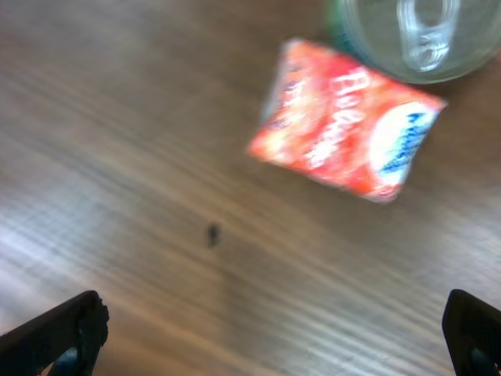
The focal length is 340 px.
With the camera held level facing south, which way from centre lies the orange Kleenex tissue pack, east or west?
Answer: west
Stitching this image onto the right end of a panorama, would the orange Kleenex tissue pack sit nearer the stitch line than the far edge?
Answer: no
